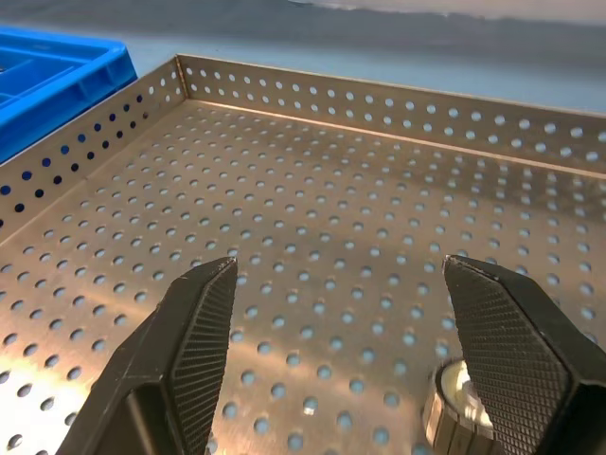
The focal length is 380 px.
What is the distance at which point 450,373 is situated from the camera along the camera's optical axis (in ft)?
0.483

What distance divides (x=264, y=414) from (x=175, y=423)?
118 millimetres

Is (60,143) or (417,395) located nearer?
(417,395)

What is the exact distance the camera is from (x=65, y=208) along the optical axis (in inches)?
11.03

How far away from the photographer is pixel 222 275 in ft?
0.287

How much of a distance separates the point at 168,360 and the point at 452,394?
11.3cm

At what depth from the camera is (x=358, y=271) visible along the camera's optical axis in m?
0.223

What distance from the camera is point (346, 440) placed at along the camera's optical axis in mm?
158

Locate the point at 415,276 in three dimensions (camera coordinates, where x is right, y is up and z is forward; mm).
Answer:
(67, -27, 218)

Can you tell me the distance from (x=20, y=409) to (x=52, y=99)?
0.708ft

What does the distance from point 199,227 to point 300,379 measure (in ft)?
0.420

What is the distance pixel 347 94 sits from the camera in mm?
315

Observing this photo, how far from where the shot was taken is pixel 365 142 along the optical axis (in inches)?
12.46

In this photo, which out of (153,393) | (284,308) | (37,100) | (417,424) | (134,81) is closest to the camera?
(153,393)

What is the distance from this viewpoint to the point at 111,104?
0.309 meters

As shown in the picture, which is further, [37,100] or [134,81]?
[134,81]

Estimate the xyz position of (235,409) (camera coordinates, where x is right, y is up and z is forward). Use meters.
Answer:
(-0.029, -0.082, 0.169)

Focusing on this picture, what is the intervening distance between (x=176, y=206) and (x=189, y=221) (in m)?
0.021

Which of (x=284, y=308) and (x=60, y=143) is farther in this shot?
(x=60, y=143)

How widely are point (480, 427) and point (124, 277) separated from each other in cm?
20.2

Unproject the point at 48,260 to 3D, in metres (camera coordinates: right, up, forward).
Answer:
(-0.164, -0.020, 0.243)

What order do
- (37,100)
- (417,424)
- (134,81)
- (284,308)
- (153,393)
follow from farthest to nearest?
1. (134,81)
2. (37,100)
3. (284,308)
4. (417,424)
5. (153,393)

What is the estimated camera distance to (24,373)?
0.188 m
